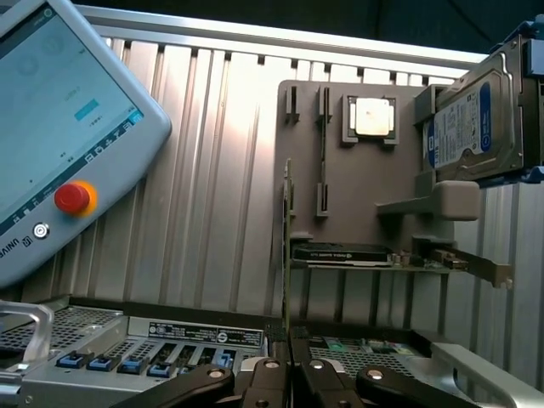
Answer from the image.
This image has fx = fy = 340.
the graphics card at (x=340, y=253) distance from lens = 0.301 m
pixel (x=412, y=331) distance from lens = 0.362 m
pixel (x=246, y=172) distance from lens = 0.385 m
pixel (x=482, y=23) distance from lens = 1.351 m
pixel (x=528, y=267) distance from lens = 0.392 m
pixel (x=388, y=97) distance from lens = 0.376 m
